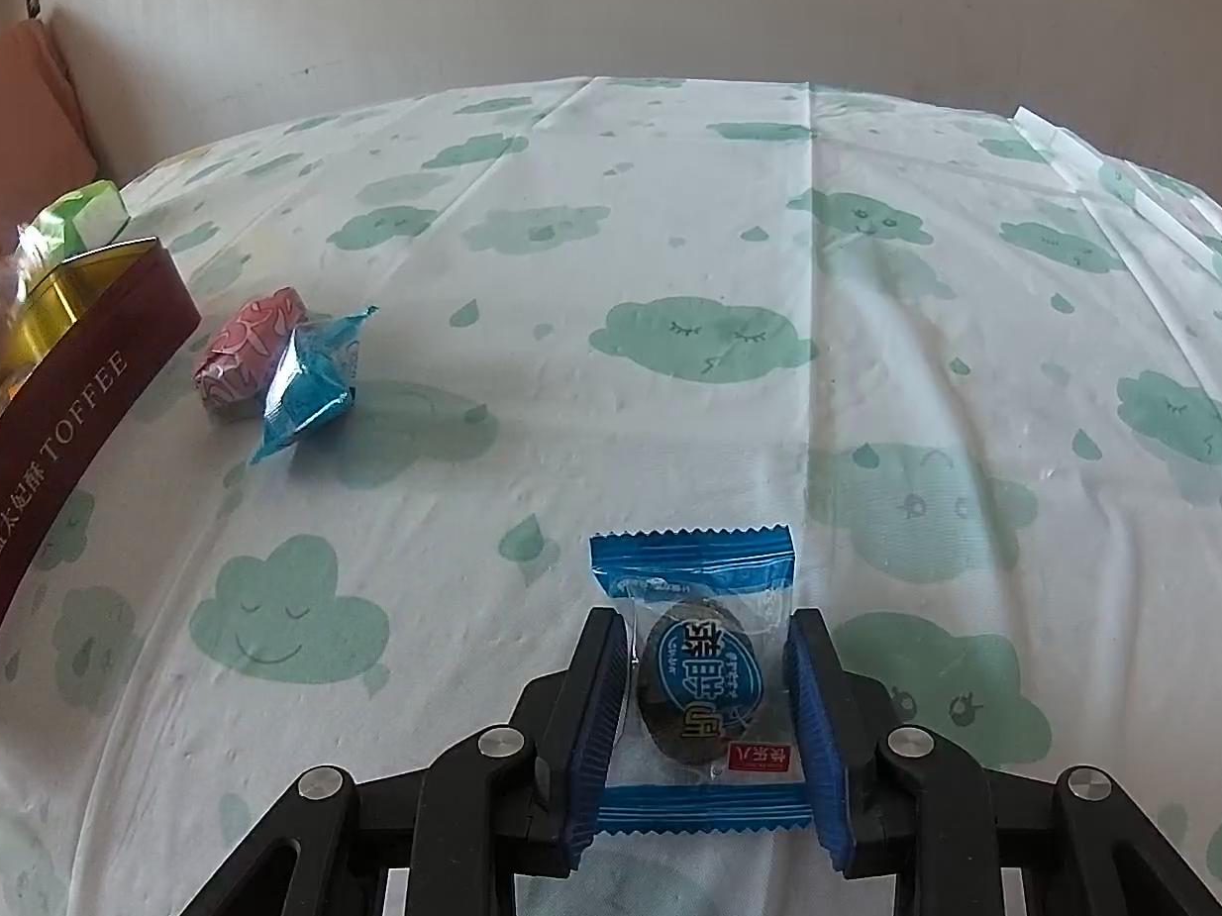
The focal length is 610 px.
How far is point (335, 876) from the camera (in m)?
0.050
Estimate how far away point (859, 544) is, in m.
0.148
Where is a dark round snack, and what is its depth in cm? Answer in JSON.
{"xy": [700, 680], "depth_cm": 10.5}
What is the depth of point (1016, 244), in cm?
25.4
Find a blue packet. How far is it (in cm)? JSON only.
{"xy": [310, 390], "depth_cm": 15.6}
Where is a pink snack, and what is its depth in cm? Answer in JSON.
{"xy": [239, 363], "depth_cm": 16.6}
